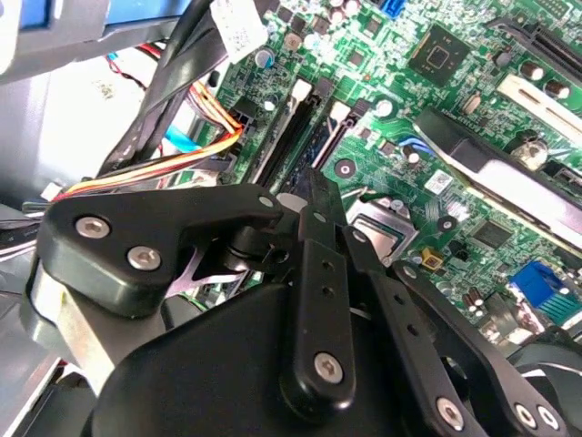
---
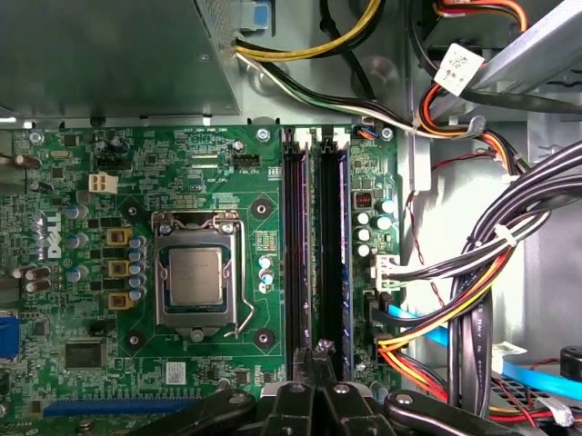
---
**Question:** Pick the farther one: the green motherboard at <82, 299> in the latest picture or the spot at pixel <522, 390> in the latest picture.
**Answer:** The green motherboard at <82, 299> in the latest picture is farther.

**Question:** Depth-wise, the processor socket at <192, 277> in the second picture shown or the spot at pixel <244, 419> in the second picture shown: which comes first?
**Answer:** The spot at pixel <244, 419> in the second picture shown.

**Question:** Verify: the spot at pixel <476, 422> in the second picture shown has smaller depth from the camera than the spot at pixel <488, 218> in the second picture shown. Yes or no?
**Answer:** Yes.

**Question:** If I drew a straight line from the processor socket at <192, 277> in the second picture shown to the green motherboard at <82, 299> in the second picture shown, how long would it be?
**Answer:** My estimate is 6.8 centimetres.

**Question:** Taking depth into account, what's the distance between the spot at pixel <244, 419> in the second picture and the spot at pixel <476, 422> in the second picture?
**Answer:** Around 5.8 centimetres, point to point.

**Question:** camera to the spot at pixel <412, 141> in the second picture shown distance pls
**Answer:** It's roughly 21.6 centimetres from the lens.

